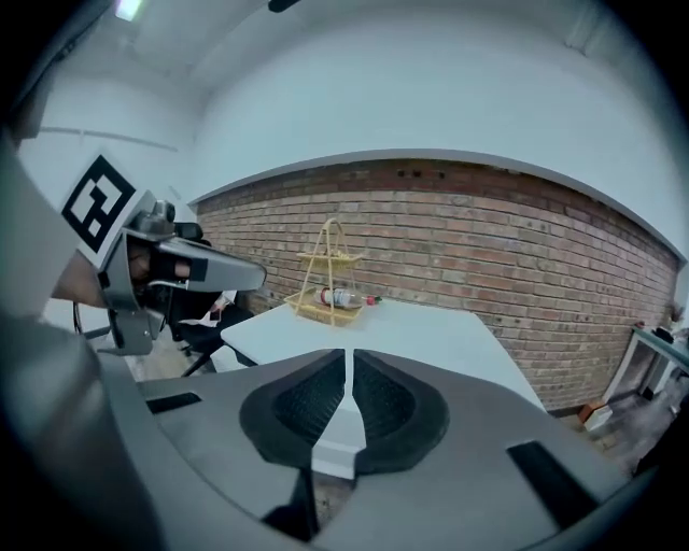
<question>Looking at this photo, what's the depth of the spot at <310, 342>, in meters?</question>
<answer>approximately 0.412 m</answer>
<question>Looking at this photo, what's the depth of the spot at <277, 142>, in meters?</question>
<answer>approximately 0.795 m</answer>
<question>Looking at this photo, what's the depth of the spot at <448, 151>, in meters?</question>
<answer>approximately 0.502 m</answer>
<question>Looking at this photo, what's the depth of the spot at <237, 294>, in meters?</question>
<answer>approximately 1.160 m</answer>
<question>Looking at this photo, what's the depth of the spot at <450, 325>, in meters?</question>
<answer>approximately 0.528 m</answer>
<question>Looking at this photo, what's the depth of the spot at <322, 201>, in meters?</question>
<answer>approximately 0.876 m</answer>
